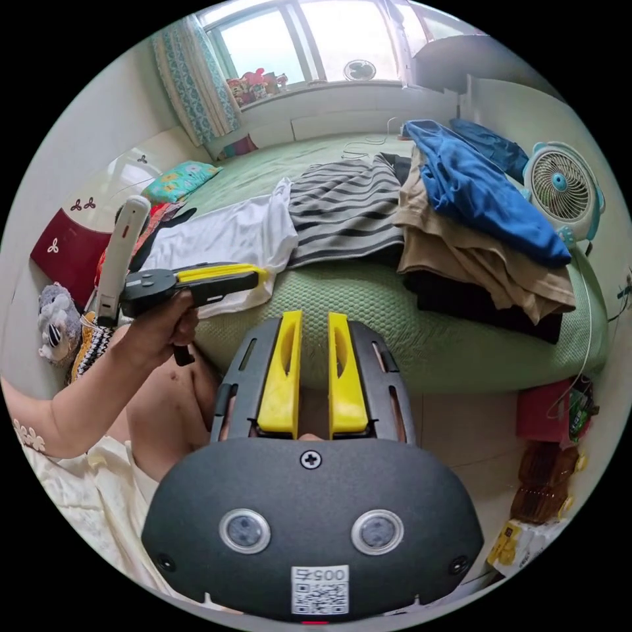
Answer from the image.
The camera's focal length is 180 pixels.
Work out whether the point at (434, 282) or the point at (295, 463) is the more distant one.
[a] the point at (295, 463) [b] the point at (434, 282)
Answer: b
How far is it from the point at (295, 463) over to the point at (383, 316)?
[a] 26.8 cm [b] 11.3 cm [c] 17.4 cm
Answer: c
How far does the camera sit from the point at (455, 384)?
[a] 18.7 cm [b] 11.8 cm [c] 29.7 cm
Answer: a
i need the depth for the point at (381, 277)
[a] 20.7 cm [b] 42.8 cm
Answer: a
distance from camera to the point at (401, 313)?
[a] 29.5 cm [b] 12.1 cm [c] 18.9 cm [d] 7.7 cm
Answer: c
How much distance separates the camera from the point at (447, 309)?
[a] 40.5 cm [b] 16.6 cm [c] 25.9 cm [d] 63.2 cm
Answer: b
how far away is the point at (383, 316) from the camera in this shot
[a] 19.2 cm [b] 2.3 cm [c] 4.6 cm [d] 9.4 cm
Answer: a
